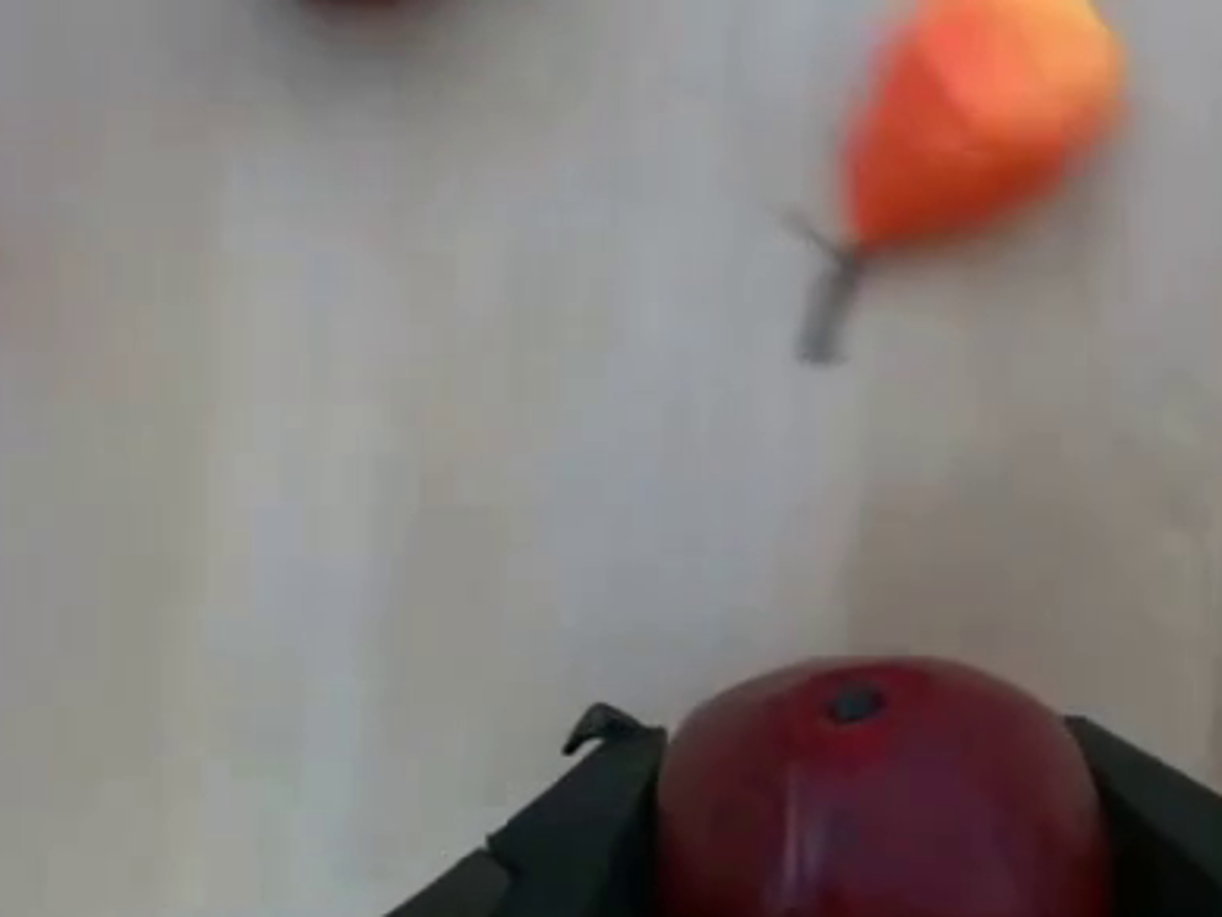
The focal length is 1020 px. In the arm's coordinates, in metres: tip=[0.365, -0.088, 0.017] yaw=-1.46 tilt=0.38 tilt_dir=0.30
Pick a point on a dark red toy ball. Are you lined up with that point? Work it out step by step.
Dark red toy ball: pixel (877, 868)
Where the gripper would land: (861, 755)
Error right in the picture ≈ 0.002 m
Error up in the picture ≈ -0.004 m
Picture right, in the arm's axes = (cos(yaw), sin(yaw)) = (cos(-1.46), sin(-1.46)) = (0.111, -0.994)
Picture up, in the arm's axes = (-sin(yaw), cos(yaw)) = (0.994, 0.111)
Move = error right × picture right + error up × picture up = 0.002 × (0.111, -0.994) + (-0.004) × (0.994, 0.111) = (-0.004, -0.002) m
New position = tip + move = (0.365, -0.088) + (-0.004, -0.002) = (0.361, -0.090) m
Distance to move = √((-0.004)² + (-0.002)²) = 0.004 m
Lined up (within 0.02 m)? 0.004 < 0.02, so yes
